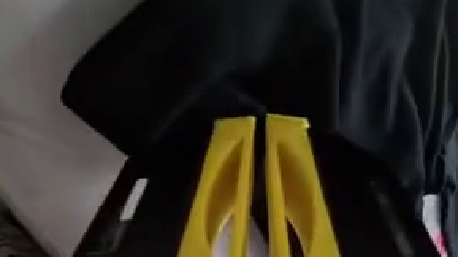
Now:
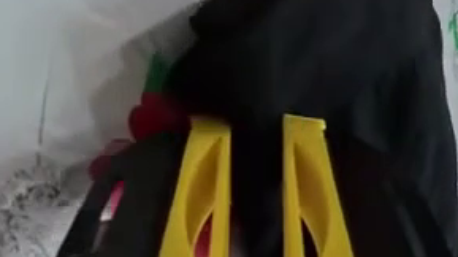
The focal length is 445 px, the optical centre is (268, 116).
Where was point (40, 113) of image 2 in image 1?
out of view
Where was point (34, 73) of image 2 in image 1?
out of view
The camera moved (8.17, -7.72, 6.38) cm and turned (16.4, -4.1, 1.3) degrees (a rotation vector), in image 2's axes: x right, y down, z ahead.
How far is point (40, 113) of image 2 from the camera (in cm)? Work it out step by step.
Match in image 1: out of view, so can't triangulate
Estimated depth ≈ 13.9 cm
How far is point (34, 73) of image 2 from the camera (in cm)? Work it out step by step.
Match in image 1: out of view, so can't triangulate
Estimated depth ≈ 13.7 cm
